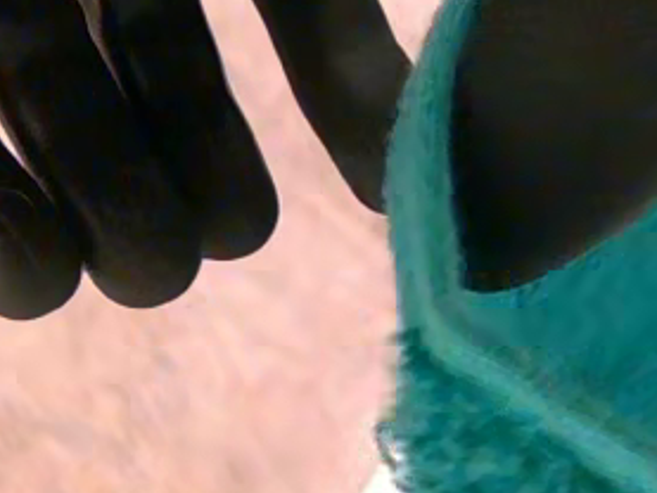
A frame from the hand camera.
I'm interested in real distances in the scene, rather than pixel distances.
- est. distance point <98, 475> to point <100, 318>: 12 cm.
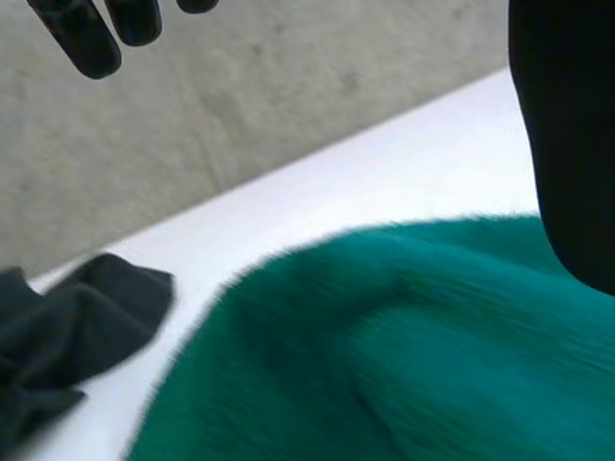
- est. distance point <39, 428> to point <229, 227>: 26 cm.
